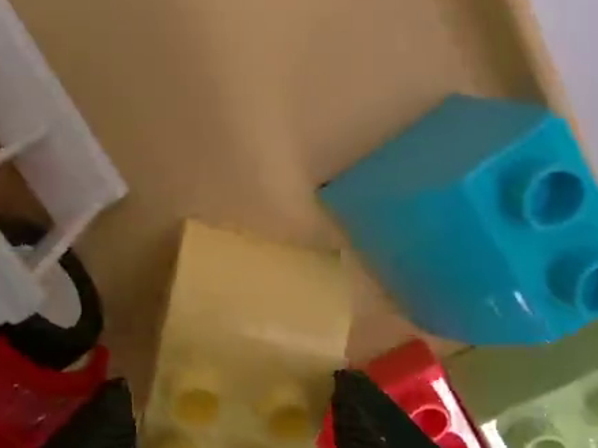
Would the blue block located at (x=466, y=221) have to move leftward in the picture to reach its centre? yes
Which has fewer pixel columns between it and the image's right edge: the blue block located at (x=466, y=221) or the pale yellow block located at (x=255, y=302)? the blue block
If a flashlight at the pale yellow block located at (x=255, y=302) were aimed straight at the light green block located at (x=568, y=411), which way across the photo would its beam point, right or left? right
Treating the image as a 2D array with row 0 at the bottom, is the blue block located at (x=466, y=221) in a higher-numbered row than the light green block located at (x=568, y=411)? yes
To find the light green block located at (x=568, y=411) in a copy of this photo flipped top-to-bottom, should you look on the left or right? right
